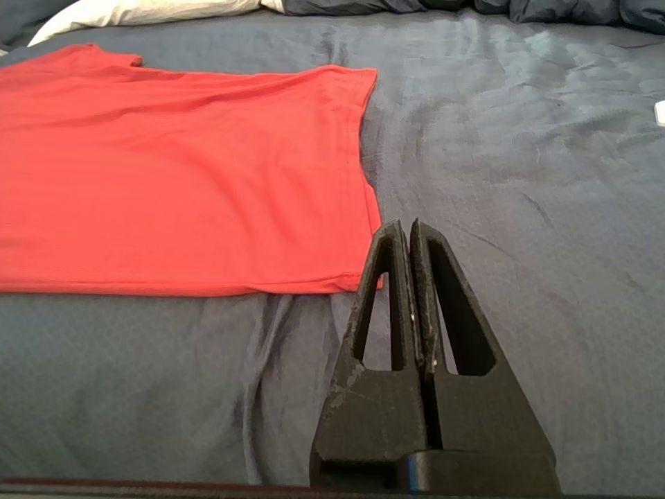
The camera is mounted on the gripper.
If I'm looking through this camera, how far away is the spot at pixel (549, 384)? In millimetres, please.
It's roughly 279 millimetres from the lens.
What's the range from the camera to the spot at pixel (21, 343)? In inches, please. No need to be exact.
12 inches.
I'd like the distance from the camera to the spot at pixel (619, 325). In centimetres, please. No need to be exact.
30 centimetres, roughly.
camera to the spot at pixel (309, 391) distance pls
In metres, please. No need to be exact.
The depth is 0.28 metres.
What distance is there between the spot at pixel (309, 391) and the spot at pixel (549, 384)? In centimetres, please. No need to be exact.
Best guess: 15 centimetres.
